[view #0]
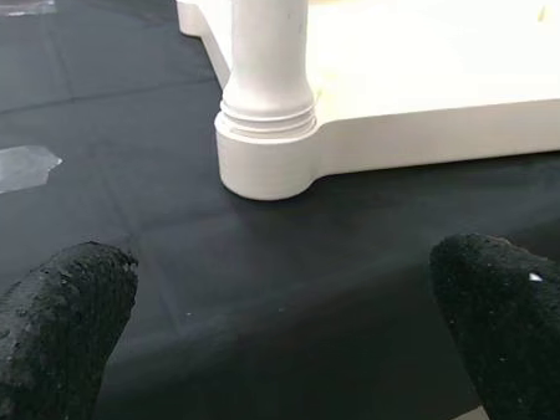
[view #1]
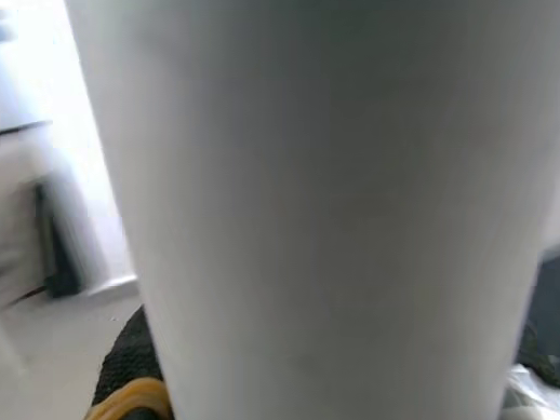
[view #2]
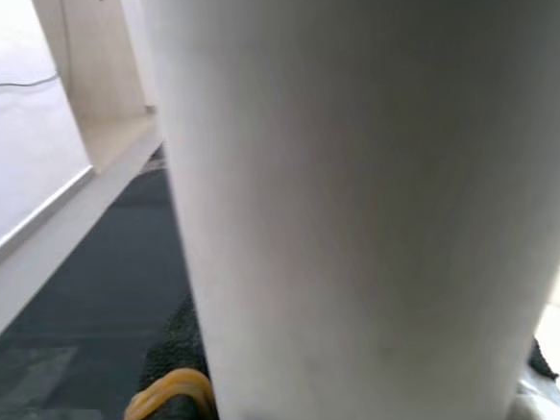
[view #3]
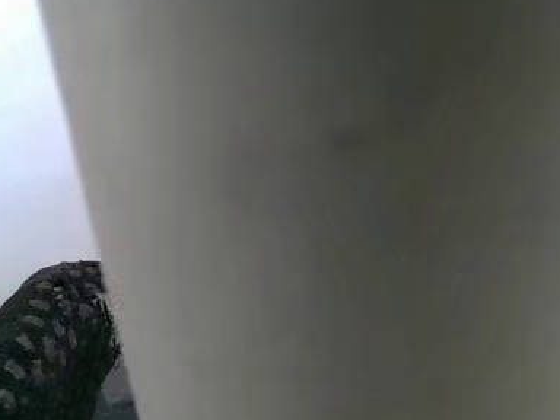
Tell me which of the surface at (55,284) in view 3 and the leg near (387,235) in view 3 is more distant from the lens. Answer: surface at (55,284) in view 3
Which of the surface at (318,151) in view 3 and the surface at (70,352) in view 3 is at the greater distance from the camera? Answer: surface at (70,352) in view 3
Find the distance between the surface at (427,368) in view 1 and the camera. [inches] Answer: 2.1
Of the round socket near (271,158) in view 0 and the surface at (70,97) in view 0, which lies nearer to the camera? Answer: round socket near (271,158) in view 0
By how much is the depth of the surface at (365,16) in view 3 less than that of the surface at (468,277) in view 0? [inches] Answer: 1.6
